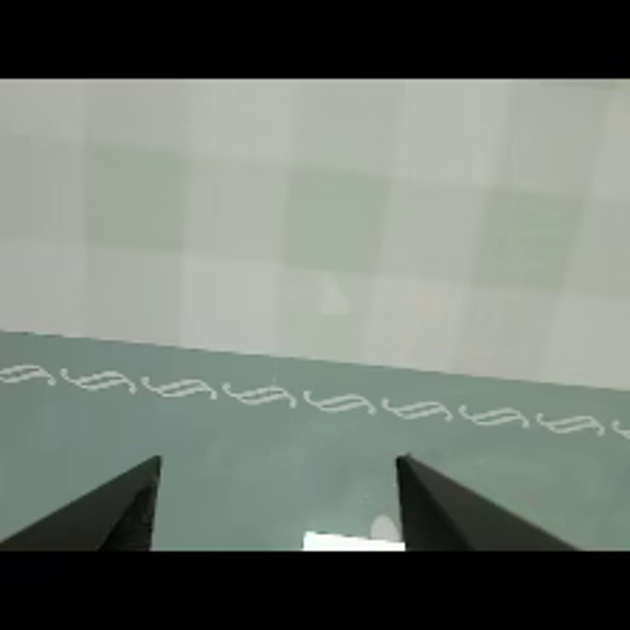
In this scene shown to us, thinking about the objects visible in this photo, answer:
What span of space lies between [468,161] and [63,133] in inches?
6.43

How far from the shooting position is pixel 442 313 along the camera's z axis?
11.19 inches

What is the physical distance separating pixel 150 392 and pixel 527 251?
0.577 ft

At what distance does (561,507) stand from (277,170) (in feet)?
0.70

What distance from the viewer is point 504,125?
0.852 ft

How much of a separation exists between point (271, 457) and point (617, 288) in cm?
17.1

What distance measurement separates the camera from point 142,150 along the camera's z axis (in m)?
0.26

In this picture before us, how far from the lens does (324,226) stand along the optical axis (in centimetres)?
27.1

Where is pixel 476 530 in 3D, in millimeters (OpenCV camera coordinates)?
(45, 40, 143)

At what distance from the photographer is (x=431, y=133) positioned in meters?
0.26

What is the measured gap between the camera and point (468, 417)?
0.986ft

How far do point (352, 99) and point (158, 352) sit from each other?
0.437 ft

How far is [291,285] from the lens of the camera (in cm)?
27.8

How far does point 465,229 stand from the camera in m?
0.27

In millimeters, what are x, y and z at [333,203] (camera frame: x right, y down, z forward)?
(25, -61, 268)

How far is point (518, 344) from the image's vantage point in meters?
0.29

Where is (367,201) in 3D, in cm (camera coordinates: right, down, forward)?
(3.9, -6.2, 26.8)

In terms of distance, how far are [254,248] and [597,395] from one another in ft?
0.56
